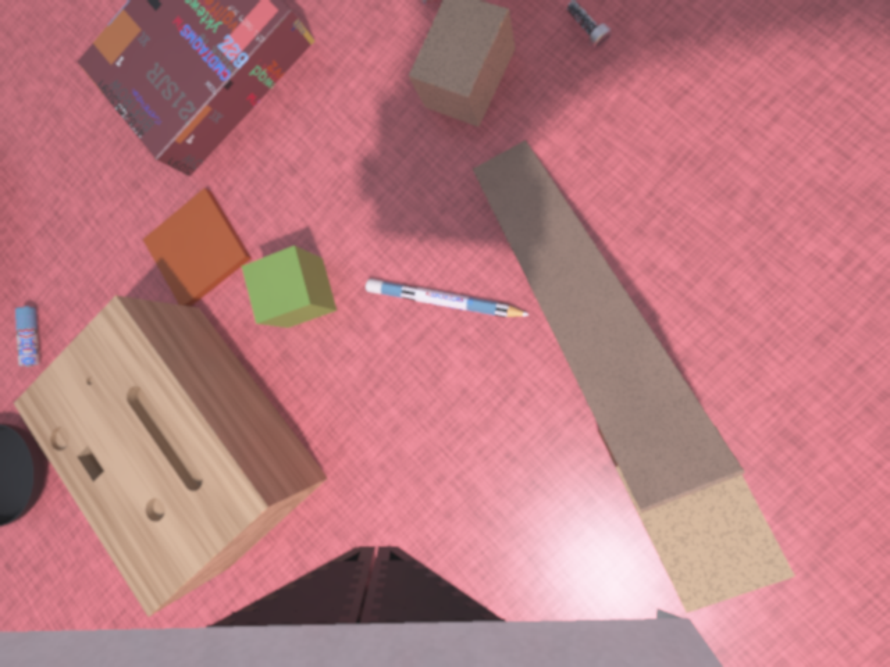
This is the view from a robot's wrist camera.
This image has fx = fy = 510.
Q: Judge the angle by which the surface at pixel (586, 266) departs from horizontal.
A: 32 degrees
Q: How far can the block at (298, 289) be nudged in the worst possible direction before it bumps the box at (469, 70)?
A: 14cm
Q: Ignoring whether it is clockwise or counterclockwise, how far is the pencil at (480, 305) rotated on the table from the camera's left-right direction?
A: 12 degrees
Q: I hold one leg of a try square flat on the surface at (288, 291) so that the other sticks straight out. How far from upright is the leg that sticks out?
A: 0 degrees
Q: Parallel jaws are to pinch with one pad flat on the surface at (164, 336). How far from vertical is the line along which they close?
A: 90 degrees
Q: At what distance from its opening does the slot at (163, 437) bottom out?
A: 1cm
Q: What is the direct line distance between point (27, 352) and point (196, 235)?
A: 18cm
